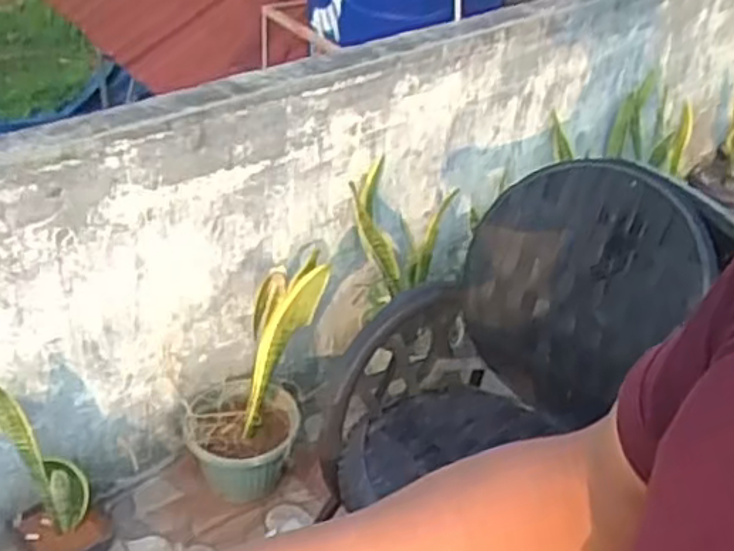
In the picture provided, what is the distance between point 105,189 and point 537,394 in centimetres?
80.1

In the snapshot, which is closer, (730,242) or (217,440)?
(730,242)

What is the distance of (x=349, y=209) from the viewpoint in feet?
6.013

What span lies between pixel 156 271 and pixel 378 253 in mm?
474

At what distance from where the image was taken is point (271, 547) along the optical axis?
431 millimetres

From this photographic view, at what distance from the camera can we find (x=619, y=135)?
248.7cm

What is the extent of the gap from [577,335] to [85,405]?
883 millimetres

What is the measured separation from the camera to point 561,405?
147.4 centimetres

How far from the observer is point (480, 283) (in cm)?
151.4

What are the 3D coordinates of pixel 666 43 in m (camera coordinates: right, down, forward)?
(0.867, -0.672, 2.484)

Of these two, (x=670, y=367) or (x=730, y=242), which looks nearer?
(x=670, y=367)

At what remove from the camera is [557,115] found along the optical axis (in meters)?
2.213

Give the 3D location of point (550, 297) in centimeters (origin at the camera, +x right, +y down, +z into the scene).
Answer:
(31.6, 3.8, 148.5)

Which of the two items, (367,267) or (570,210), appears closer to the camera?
(570,210)

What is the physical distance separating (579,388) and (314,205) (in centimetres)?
63.7

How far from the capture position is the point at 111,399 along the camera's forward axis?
1.615m

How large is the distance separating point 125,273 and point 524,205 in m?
0.694

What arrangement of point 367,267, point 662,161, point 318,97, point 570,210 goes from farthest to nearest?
point 662,161
point 367,267
point 318,97
point 570,210

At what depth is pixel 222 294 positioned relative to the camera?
168.9 cm

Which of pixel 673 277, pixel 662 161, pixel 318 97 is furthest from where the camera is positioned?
pixel 662 161

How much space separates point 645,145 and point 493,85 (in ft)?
2.634

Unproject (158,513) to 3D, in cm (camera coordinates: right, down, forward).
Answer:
(-41.4, 47.2, 173.5)

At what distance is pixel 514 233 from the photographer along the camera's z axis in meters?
1.470
